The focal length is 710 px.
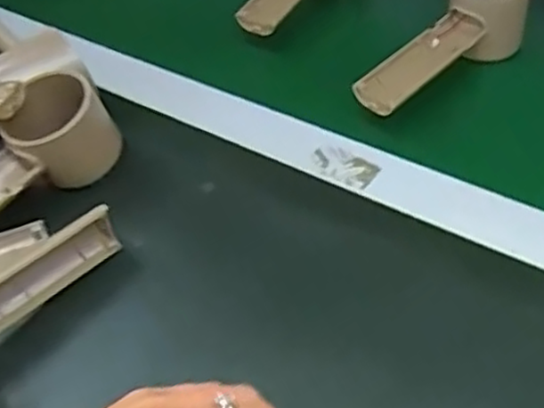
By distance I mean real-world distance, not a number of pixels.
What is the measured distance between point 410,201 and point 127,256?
0.558 feet

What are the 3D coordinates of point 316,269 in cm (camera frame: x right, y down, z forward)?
(2.5, 3.6, 40.0)

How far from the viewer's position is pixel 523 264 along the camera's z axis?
1.264 ft

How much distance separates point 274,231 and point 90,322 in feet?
0.37

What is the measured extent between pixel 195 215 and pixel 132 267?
0.05 m

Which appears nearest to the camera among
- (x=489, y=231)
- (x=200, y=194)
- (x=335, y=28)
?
(x=489, y=231)

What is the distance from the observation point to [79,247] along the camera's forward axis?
416 mm

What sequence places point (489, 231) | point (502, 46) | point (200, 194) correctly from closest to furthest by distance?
point (489, 231) → point (200, 194) → point (502, 46)

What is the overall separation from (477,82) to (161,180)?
0.24 m

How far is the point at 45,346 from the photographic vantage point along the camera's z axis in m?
0.40

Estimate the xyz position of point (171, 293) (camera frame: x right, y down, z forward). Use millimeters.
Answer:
(-55, 49, 408)

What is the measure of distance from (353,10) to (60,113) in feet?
0.95

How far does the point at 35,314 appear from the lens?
41.1 centimetres

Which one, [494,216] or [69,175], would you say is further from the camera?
[69,175]

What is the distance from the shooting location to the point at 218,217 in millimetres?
435

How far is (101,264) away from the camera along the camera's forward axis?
0.42 meters

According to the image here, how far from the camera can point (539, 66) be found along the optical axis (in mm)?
510

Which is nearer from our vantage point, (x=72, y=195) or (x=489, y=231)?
(x=489, y=231)

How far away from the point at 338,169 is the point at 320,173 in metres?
0.01

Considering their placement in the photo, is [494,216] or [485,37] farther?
[485,37]

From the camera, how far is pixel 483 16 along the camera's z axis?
0.48m

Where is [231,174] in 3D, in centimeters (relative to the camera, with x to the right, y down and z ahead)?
(-2.6, -2.0, 46.1)

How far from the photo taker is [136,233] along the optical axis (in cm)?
43.6
